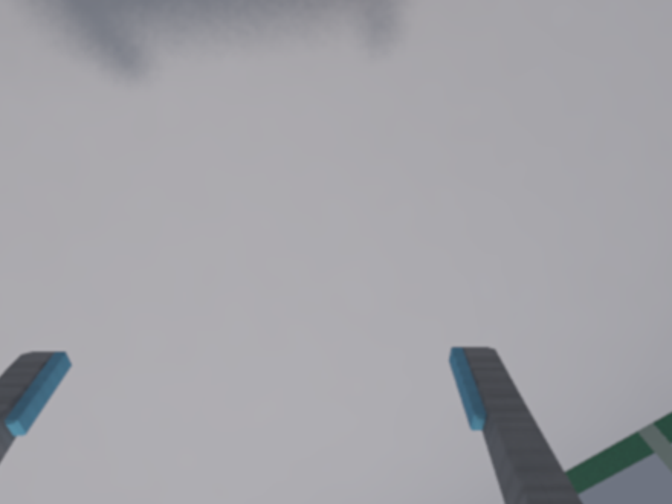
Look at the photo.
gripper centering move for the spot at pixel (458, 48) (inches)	right: 2.9; up: 1.6
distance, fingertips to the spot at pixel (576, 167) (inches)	9.3
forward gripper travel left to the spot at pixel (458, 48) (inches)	5.6
